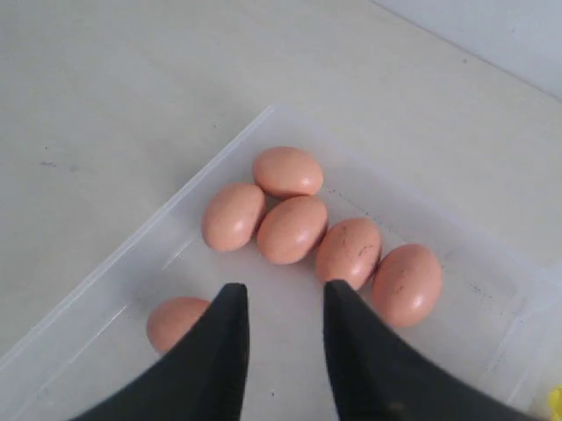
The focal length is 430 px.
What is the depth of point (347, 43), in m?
0.447
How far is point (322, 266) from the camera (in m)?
0.297
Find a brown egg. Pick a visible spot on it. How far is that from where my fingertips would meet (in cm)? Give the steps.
Where the fingertips would meet: pixel (285, 314), depth ~ 12.0 cm
Brown egg: pixel (407, 285), depth ~ 28.2 cm
Forward = object depth - fingertip depth = 28.2 - 12.0 = 16.2 cm
Right of the fingertips ~ 8.1 cm
Down from the fingertips ~ 2.6 cm
Total distance = sqrt(forward**2 + right**2 + down**2) = sqrt(16.2**2 + 8.1**2 + 2.6**2) = 18.3 cm
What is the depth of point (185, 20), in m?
0.472
